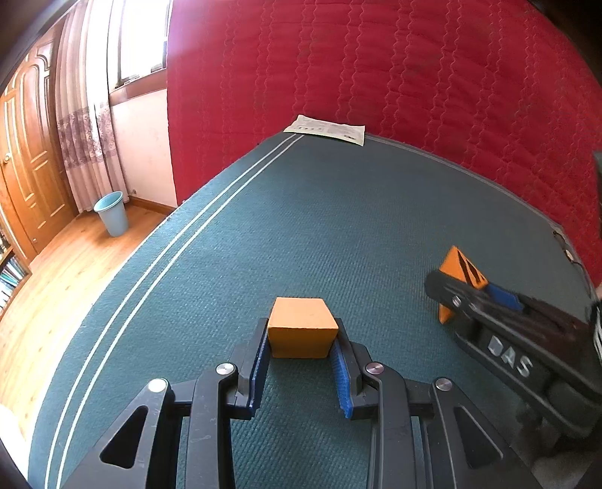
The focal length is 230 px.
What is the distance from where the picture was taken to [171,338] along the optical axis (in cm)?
12.3

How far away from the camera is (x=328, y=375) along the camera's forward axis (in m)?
0.118

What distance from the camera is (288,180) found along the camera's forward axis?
253 millimetres

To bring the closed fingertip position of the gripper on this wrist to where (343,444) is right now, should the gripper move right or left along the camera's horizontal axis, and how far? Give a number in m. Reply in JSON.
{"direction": "right", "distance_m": 0.021}

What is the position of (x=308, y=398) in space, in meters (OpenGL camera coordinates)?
(0.003, -0.071, -0.109)

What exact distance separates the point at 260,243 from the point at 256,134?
449mm

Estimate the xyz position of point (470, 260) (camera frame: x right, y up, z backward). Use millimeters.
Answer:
(169, 5, -192)

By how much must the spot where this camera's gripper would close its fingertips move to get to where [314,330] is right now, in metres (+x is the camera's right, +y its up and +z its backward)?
(0.005, 0.006, 0.031)

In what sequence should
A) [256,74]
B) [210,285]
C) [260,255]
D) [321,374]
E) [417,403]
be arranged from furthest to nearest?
[256,74]
[260,255]
[210,285]
[321,374]
[417,403]

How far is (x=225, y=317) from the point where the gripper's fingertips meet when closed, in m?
0.049

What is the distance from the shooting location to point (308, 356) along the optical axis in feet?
0.378

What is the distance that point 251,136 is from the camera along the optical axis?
511 mm

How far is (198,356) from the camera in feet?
0.390

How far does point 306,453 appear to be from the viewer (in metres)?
0.088

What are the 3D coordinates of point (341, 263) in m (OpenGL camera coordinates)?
(0.029, 0.001, -0.175)

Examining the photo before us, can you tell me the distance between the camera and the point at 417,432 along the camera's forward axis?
0.088 m

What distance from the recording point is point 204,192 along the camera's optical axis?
22.8 cm

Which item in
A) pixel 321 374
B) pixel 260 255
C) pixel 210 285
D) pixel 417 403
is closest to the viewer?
pixel 417 403

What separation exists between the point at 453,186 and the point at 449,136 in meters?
0.173

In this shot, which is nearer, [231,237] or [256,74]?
[231,237]

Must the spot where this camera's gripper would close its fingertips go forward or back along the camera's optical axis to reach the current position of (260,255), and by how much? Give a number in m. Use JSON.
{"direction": "forward", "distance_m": 0.044}

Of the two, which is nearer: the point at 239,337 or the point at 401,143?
the point at 239,337

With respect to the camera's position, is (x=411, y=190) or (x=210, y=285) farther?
(x=411, y=190)

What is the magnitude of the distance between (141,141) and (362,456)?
1650 millimetres

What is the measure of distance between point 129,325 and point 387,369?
0.157 m

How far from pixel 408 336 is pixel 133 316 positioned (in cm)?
18.7

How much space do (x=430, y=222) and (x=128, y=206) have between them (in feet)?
6.385
